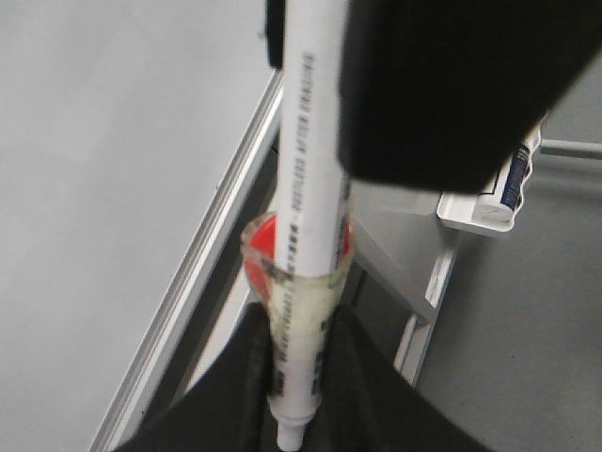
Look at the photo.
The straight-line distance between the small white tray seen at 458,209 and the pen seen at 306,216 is 50 centimetres.
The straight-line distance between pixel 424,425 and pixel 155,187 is 18 centimetres.
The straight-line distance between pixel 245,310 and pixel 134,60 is 14 centimetres.
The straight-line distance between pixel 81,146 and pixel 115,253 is 5 centimetres.
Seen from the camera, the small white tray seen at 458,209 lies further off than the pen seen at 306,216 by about 47 centimetres.
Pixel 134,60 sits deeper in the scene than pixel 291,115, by 14 centimetres.
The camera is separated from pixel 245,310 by 26 centimetres.
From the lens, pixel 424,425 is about 7 centimetres away.
